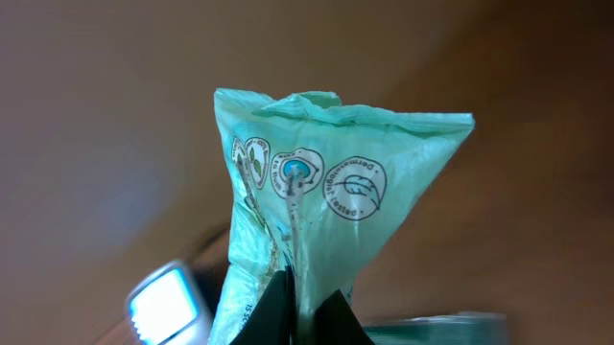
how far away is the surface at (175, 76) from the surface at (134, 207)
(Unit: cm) 19.5
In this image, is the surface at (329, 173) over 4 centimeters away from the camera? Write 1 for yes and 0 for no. 1
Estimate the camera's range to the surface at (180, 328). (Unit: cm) 40.4
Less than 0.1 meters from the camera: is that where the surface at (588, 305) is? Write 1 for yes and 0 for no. 0
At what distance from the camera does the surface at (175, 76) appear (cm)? 30.1
